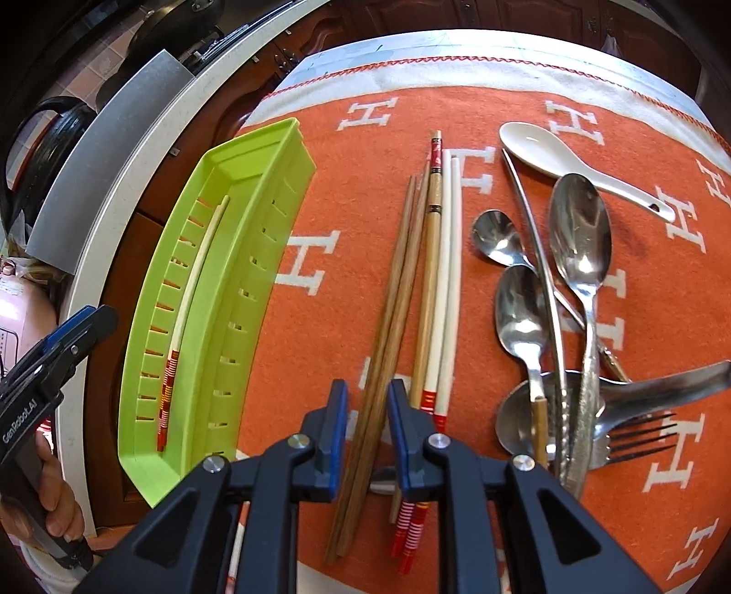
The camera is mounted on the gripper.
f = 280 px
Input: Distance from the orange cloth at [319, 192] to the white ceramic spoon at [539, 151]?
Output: 15.6 centimetres
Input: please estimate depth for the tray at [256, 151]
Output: 19.5 centimetres
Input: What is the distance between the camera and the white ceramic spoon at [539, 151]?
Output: 12.8 centimetres
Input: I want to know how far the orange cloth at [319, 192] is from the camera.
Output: 18.9 centimetres
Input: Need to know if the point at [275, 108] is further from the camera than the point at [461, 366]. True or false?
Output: true
